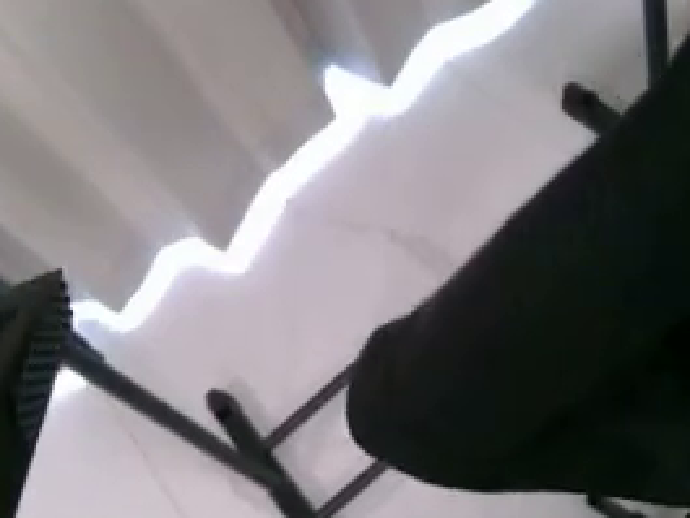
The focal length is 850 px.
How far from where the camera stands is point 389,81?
4.696ft

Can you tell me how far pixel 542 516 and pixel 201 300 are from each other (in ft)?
2.06

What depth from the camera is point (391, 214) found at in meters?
1.34

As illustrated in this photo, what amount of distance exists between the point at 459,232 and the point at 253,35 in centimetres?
41.8

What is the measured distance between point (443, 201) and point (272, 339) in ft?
1.11

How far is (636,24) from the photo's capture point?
1384 millimetres

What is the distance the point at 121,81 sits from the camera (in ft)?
3.78

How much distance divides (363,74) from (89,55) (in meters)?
0.46

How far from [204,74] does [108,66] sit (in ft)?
0.50

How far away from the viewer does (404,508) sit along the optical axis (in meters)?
1.11

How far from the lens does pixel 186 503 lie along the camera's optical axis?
1.20 metres

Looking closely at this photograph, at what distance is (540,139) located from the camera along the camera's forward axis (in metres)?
1.33

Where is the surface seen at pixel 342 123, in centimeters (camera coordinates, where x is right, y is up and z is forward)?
(-0.9, 22.3, 143.3)

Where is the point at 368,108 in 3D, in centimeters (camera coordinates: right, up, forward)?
(3.5, 25.0, 144.2)

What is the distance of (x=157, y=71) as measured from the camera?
1182mm

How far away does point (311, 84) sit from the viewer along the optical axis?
1.36 meters

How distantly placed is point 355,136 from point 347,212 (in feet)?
0.48

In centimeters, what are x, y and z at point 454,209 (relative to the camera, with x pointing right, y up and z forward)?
(16.3, 7.4, 131.5)
